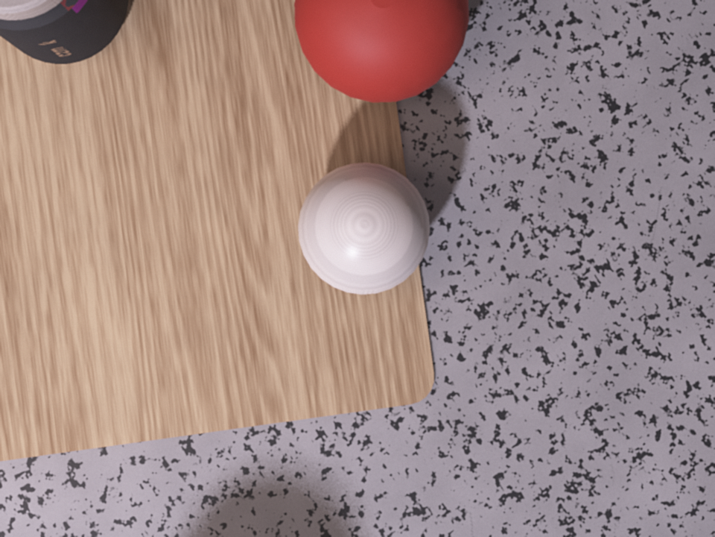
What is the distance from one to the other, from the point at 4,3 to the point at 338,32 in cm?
13.1

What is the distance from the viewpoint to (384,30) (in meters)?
0.504

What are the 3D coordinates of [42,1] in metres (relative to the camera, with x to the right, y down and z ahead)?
(-0.120, -0.101, 0.475)

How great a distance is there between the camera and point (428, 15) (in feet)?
1.661

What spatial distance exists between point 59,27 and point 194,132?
87 millimetres

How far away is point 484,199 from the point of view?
0.571 m

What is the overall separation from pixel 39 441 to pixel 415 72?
236 mm

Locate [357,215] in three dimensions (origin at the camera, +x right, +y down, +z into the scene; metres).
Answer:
(0.000, -0.022, 0.512)

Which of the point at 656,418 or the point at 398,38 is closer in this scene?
the point at 398,38

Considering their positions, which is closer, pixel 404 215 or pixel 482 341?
pixel 404 215

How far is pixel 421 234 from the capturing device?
52.6cm

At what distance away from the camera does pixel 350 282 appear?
1.721 ft

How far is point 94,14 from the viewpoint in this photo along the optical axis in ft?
1.708

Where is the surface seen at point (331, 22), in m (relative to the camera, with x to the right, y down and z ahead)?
(-0.010, -0.100, 0.508)

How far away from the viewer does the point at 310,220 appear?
0.524 meters

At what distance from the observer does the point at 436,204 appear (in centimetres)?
57.1

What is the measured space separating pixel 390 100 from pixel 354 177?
0.132ft

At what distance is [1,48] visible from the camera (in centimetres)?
57.1

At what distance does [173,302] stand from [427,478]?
0.459ft

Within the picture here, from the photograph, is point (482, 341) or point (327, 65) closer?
point (327, 65)

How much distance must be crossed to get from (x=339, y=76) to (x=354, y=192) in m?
0.049
